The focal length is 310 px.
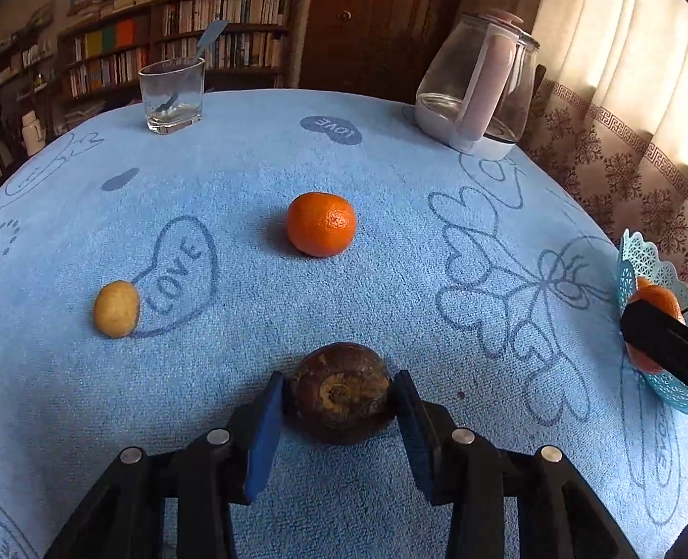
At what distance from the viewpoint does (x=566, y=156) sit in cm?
79.1

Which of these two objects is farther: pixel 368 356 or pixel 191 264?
pixel 191 264

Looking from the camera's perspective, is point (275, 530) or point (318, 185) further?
point (318, 185)

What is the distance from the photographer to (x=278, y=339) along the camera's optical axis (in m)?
0.14

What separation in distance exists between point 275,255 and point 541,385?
170 mm

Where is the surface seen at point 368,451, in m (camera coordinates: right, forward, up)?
(0.010, 0.109, -0.069)

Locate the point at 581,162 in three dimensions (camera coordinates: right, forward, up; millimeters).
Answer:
(707, 654, 364)

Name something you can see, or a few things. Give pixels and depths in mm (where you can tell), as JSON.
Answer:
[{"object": "dark brown round fruit", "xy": [338, 395], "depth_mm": 102}, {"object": "spoon", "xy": [212, 35]}, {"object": "small yellow fruit", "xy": [117, 308], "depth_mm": 108}, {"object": "clear kettle", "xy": [477, 92]}, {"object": "basket", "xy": [635, 265]}]

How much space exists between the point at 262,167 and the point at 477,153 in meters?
0.26

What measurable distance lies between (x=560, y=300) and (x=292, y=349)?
19.7 cm

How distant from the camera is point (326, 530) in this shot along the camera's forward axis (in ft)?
0.28

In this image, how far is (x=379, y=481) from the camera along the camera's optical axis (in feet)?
0.33

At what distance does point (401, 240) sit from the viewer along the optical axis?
194mm

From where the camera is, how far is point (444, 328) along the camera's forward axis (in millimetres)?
156

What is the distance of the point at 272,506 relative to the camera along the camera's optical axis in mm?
88

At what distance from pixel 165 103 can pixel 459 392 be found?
1.191 feet

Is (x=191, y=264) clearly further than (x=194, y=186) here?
No

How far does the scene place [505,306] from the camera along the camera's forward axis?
6.82 inches
